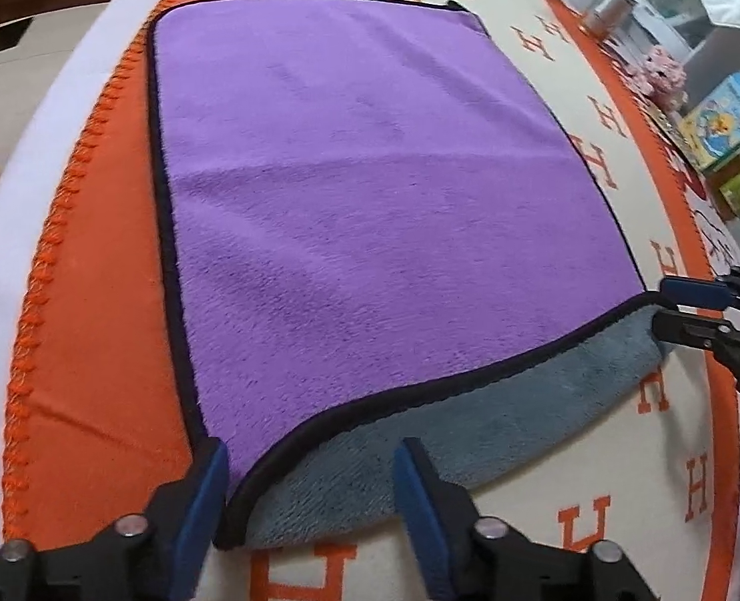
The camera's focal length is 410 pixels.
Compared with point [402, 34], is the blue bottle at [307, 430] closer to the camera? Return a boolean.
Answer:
I can't tell, because I don't see any blue bottle.
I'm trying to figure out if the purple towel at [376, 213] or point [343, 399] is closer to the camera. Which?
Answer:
point [343, 399]
